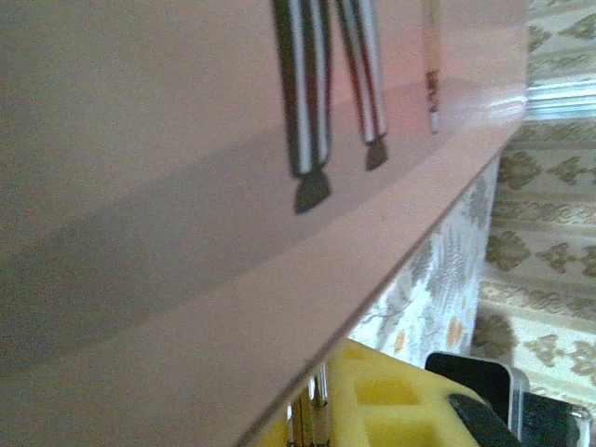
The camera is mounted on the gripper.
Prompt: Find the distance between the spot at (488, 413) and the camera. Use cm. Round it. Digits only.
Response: 6

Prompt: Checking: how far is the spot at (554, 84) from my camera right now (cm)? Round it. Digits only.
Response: 58

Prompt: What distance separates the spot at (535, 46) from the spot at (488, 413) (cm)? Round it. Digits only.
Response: 62

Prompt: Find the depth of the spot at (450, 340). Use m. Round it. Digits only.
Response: 0.44

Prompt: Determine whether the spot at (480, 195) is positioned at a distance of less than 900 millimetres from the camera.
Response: yes

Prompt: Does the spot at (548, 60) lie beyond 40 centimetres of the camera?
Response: yes

